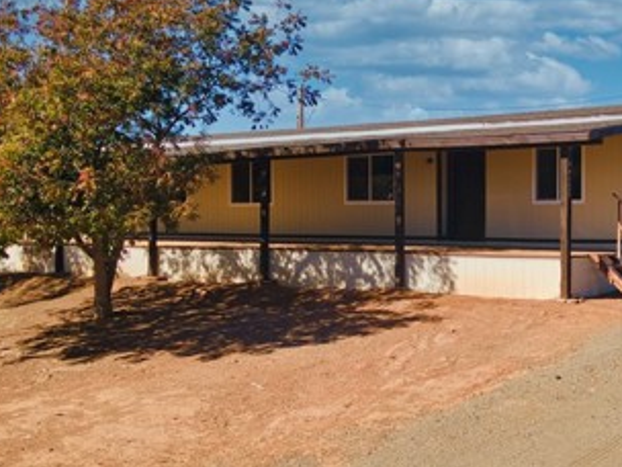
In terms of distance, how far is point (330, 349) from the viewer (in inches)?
513

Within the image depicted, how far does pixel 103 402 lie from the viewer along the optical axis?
11.5 meters

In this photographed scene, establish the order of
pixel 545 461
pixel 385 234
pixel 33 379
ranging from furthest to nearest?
pixel 385 234
pixel 33 379
pixel 545 461

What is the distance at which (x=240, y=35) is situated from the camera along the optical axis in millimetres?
15602

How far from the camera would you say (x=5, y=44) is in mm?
15926

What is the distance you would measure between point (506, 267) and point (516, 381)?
553cm

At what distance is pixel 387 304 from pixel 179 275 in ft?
20.9

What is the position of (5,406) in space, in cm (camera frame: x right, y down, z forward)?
(-353, 202, 1182)

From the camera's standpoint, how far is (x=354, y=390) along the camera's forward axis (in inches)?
424

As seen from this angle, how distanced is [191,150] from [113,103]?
250 cm

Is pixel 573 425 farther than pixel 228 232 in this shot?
No

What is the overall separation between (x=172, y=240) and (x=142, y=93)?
32.4 ft

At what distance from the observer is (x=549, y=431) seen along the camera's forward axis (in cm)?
820

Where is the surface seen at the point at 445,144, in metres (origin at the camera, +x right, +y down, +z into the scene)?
(2.24, -1.48, 16.04)

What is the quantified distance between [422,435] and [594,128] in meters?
7.96

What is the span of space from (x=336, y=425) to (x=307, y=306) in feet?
23.0

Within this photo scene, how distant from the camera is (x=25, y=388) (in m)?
12.8

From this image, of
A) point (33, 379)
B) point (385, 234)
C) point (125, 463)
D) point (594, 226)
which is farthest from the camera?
point (385, 234)

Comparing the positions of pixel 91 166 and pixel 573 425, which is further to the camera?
pixel 91 166

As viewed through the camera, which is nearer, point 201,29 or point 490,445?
point 490,445

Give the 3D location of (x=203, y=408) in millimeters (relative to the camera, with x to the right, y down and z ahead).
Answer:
(-1141, 1889, 10683)

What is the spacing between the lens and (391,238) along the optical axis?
67.5 ft

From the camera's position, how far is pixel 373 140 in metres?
17.5
